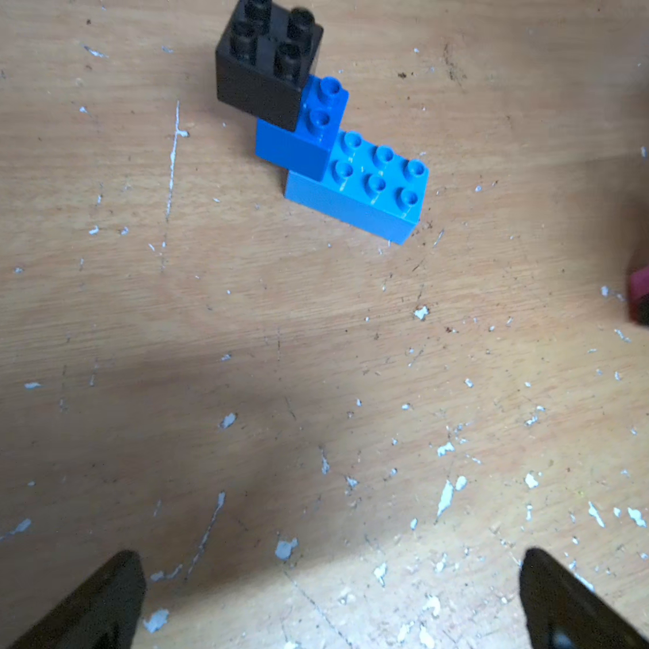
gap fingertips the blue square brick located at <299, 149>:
14.1 cm
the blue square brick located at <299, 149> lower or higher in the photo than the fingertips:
higher
